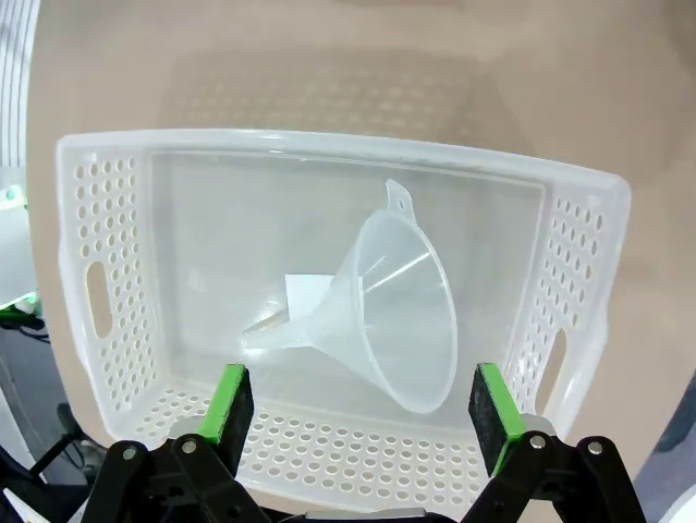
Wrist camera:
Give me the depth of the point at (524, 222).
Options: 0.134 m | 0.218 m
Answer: 0.218 m
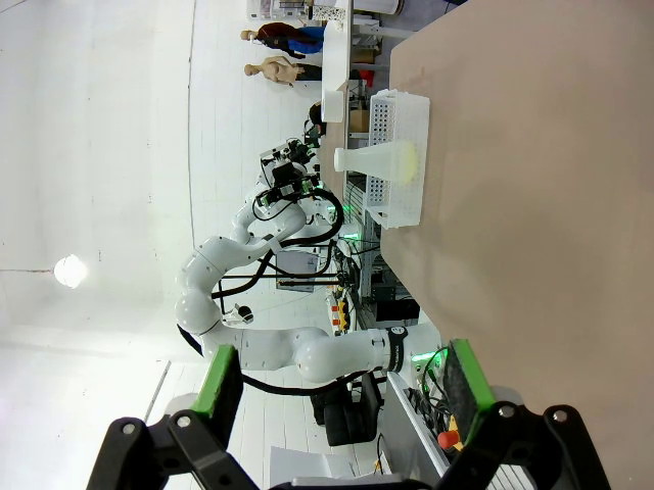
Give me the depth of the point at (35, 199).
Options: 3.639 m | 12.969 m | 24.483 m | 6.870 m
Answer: 3.639 m
